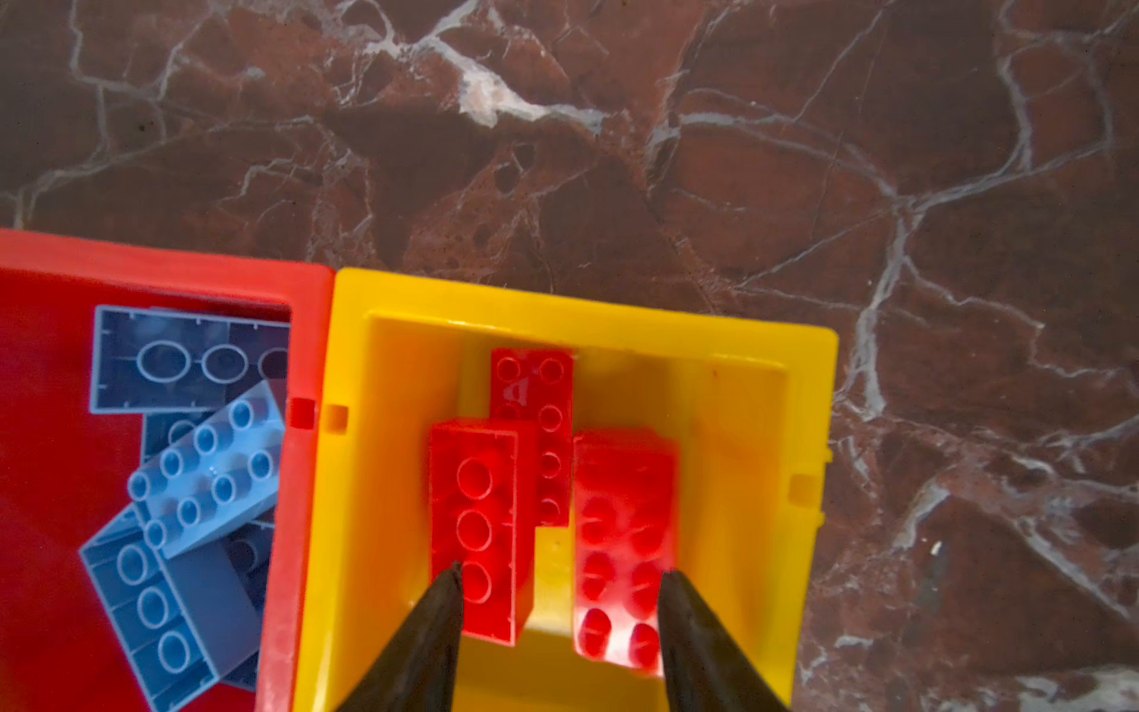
* **width across the red studded plastic brick at pixel 480,453:** 0.03 m
* **the red studded plastic brick at pixel 480,453 estimated length:** 0.07 m
